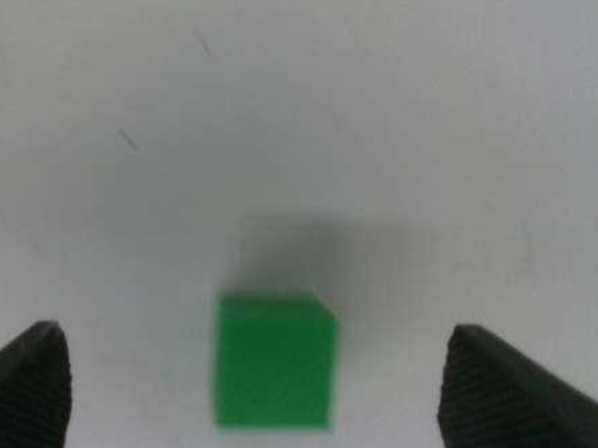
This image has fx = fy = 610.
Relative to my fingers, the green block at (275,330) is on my right.
